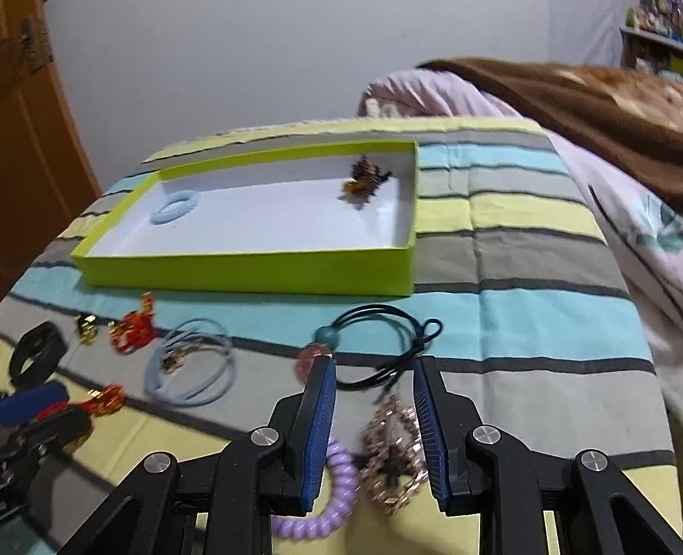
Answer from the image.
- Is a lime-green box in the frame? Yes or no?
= Yes
